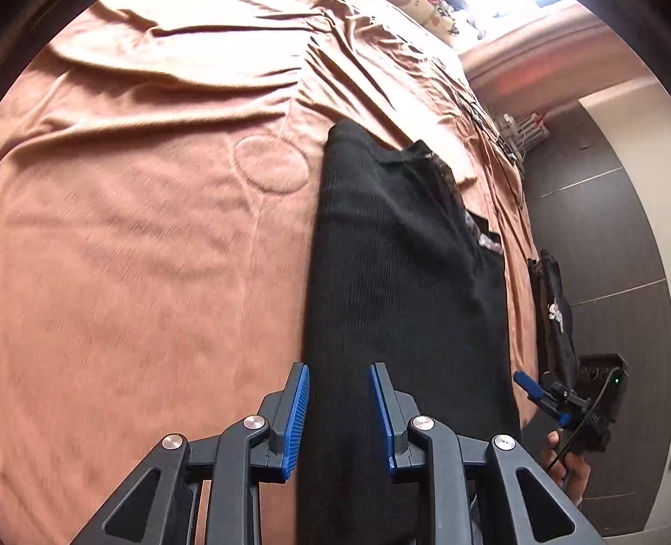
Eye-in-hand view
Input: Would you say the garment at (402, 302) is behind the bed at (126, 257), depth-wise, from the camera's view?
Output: yes
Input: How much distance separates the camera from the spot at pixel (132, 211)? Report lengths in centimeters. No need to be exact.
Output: 11 cm
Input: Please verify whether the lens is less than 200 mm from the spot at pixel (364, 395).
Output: yes
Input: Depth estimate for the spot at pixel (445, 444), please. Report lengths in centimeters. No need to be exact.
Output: 6 cm
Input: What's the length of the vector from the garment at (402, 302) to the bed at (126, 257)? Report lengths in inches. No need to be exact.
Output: 6 in
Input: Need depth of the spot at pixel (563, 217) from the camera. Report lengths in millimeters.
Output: 1237 mm
